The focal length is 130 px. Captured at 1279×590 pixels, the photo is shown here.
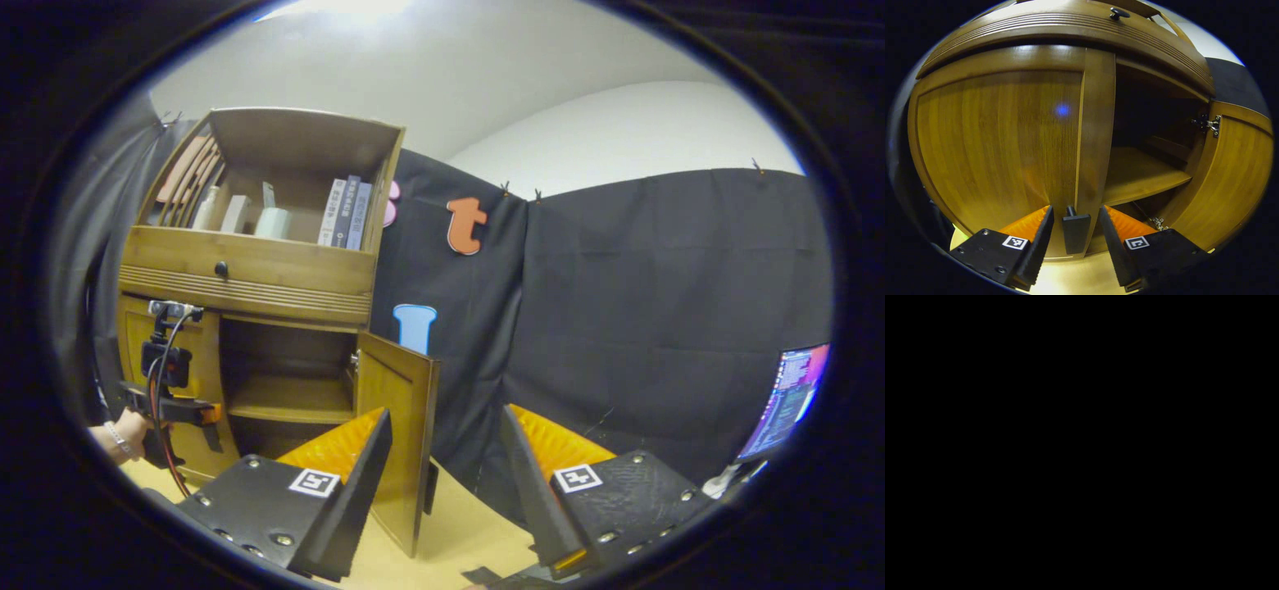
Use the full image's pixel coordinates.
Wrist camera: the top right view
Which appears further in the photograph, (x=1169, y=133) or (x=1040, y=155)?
(x=1169, y=133)

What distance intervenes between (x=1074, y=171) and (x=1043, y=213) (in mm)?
60

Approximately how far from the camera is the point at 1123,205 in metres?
0.456

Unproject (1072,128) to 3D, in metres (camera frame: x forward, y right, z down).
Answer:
(0.114, -0.008, -0.019)

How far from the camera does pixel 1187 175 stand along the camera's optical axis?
0.736 ft

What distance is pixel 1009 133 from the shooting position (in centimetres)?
10.0

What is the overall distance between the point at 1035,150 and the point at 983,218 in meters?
0.140

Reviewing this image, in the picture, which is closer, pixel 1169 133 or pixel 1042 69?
pixel 1042 69

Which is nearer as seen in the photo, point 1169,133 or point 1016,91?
point 1016,91

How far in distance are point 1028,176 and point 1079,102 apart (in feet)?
0.297

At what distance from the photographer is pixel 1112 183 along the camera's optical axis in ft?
0.636

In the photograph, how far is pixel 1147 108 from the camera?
0.359 meters

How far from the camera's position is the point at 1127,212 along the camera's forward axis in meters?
0.416

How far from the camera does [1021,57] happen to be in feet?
0.261

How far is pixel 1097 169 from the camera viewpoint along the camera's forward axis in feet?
0.430

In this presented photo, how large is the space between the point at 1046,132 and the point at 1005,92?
0.056 meters

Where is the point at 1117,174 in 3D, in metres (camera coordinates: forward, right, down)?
(0.228, 0.065, 0.055)
